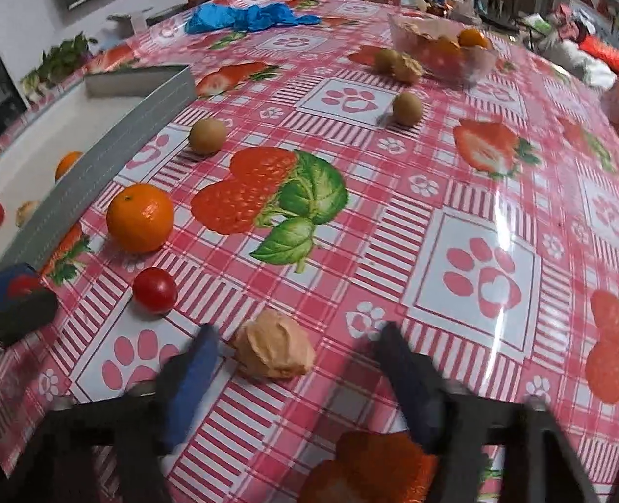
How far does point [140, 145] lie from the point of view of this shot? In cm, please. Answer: Approximately 20.6 cm.
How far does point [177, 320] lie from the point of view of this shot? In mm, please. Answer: 132 mm or so.
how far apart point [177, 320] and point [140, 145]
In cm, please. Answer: Somewhere around 15.9 cm.
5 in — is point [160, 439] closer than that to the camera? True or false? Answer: True.
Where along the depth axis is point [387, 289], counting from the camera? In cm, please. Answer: Estimated at 13.8 cm.
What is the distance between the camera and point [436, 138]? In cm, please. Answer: 20.0 cm from the camera.
